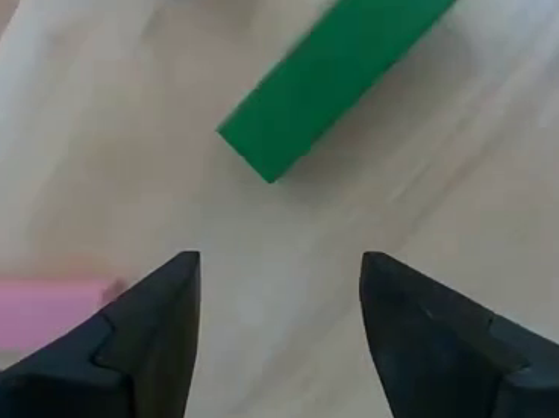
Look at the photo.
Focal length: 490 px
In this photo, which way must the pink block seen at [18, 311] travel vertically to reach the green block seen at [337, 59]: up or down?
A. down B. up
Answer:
B.
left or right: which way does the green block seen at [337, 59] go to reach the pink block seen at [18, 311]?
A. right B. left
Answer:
B.
